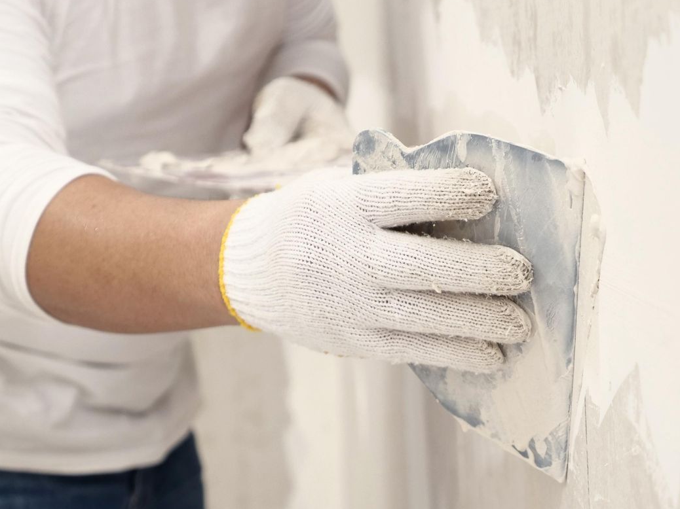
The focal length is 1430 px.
* **the white knit glove at (376,268) camera range:** 82 cm
* **physical length of the metal plaster trowel at (548,303):** 20 cm
* **the white knit glove at (376,268) physical width:** 11 cm
